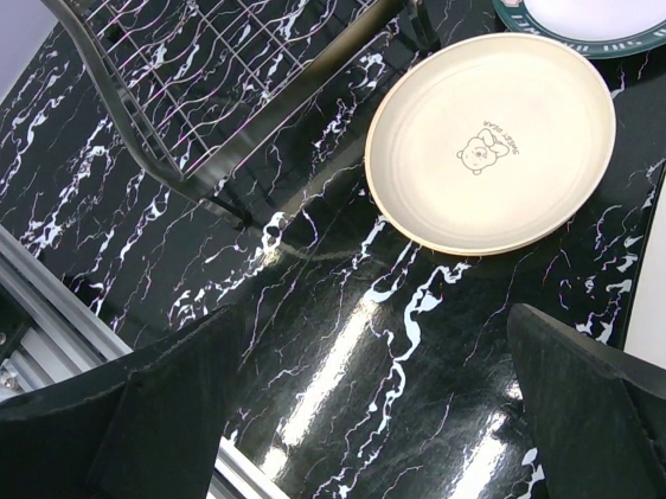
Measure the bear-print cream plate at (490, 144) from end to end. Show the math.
True size ≈ 19.8 cm
Edge pixels: (376, 201), (606, 86)
Size in pixels = √((606 - 376)² + (201 - 86)²) = 257 px
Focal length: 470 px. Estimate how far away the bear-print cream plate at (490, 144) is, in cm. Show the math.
Distance from the camera = focal length · true size / size in pixels = 470 · 19.8 / 257 = 36.2 cm
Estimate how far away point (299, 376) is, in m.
0.41
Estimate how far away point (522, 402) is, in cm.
34.7
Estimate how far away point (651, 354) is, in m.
0.31
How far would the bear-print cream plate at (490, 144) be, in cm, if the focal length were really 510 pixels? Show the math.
Distance from the camera = focal length · true size / size in pixels = 510 · 19.8 / 257 = 39.3 cm
